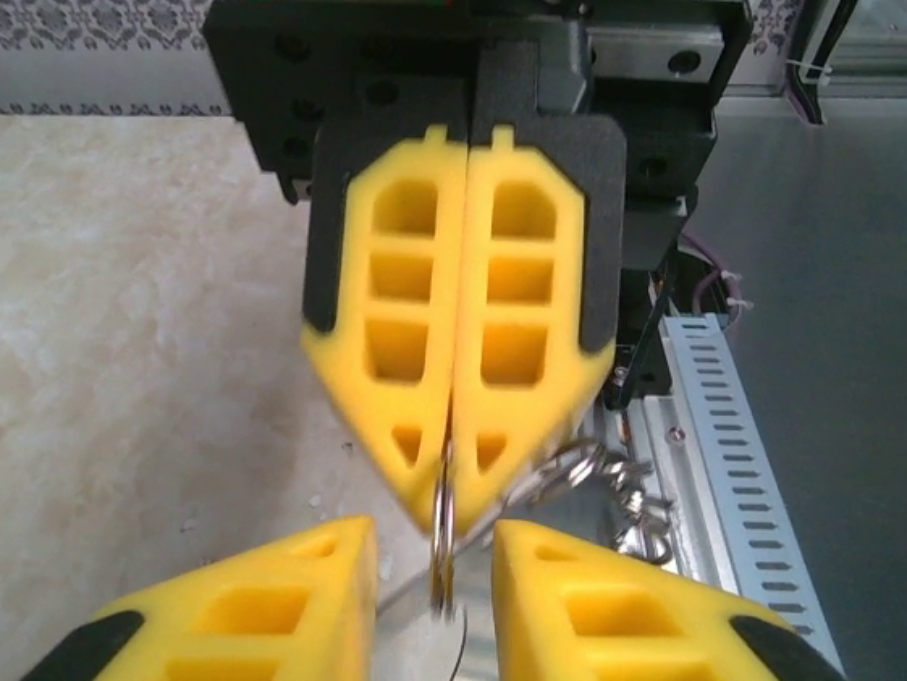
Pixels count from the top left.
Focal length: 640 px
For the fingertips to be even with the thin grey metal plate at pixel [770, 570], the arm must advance 0.179 m.
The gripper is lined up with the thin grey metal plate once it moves 0.182 m right and 0.201 m down.
